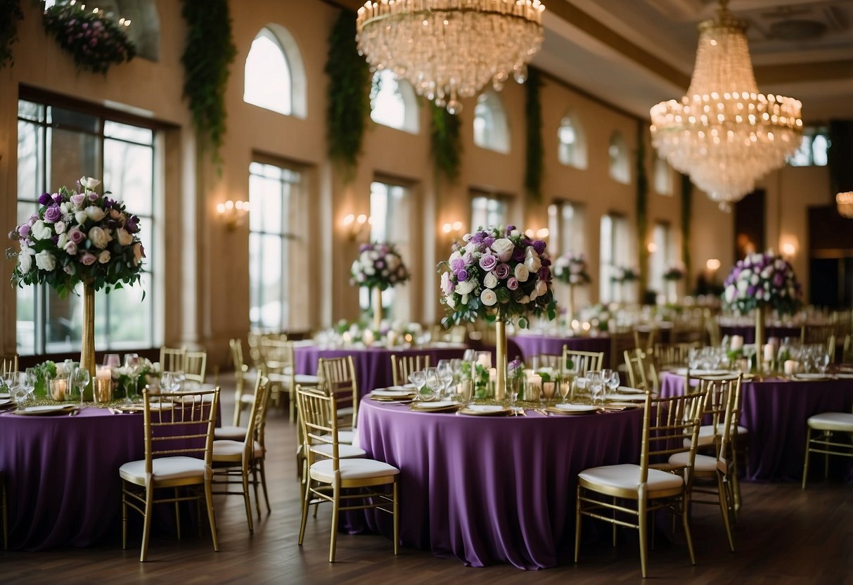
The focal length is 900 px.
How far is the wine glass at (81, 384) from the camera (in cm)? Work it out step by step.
Opposite edges: (89, 371), (79, 400)
Physical size ≈ 19.2 cm
Size in the image = sqrt((89 - 79)^2 + (400 - 371)^2) = 31 px
Depth = focal length * physical size / size in the image = 900 * 19.2 / 31 = 557.4 cm
